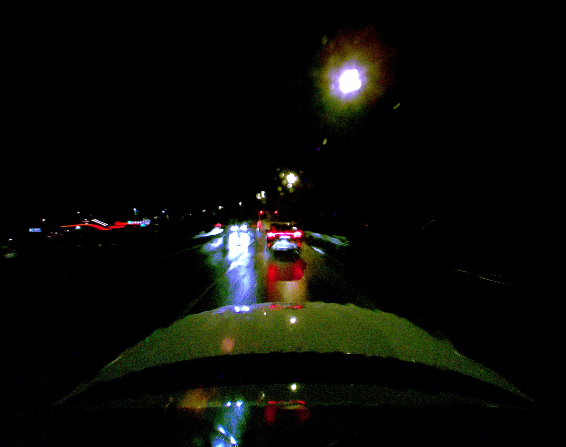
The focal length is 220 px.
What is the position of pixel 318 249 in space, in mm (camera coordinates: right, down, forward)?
(1857, 1360, 11349)

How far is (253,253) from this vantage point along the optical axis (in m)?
10.7

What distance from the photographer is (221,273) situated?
22.1ft

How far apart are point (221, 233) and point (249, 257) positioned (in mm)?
20107

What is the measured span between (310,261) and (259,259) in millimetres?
2134

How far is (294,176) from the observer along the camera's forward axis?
115 ft

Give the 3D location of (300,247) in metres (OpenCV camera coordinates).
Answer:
(0.76, 1.07, 9.72)

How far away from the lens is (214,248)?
1288 centimetres

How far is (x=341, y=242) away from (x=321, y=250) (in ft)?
5.73

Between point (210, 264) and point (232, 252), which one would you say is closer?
point (210, 264)

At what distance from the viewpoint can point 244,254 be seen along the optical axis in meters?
10.3

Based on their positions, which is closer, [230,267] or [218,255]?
[230,267]

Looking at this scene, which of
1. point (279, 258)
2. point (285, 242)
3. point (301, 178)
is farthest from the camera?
point (301, 178)

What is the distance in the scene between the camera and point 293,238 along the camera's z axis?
9776mm

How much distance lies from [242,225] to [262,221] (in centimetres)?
886

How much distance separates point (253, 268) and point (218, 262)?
1.89 m

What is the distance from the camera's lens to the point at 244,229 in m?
35.2

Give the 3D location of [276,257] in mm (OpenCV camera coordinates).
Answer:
(-292, 1420, 9380)

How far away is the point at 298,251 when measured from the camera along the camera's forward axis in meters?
9.77

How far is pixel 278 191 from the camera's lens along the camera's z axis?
133 feet

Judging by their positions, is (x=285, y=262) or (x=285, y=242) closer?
(x=285, y=262)

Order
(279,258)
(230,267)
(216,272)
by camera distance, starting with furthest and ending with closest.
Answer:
(279,258) → (230,267) → (216,272)

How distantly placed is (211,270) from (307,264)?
323 cm
